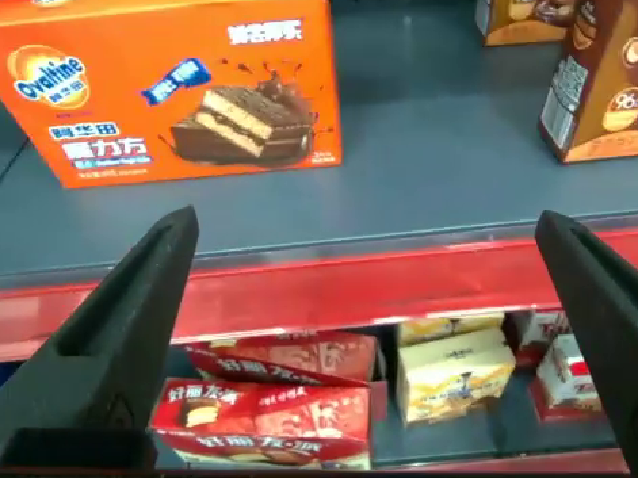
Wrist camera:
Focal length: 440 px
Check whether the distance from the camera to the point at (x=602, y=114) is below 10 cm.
No.

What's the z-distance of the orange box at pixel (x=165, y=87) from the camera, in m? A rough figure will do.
Its depth is about 0.26 m.

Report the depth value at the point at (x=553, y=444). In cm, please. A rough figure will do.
The camera is 55 cm from the point at (x=553, y=444).

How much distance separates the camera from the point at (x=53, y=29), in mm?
I'd say 237 mm.

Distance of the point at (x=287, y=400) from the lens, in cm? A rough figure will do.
About 52 cm.

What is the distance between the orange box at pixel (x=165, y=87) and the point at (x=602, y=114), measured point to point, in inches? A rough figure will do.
Around 10 in, point to point.

